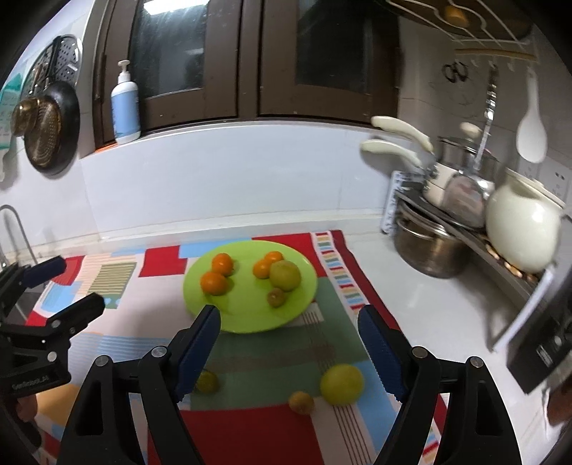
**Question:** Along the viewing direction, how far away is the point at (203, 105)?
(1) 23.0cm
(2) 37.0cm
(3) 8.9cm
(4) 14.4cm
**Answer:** 2

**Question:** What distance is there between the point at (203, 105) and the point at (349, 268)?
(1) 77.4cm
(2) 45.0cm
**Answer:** 2

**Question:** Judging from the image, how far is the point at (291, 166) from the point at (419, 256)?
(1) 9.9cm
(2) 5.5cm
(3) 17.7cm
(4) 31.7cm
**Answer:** 4

